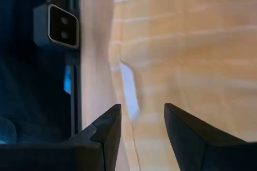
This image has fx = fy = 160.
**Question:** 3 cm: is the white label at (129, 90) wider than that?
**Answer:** No.

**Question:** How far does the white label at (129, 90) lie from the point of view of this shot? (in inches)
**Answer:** About 7.1 in.

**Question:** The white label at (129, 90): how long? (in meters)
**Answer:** About 0.064 m.

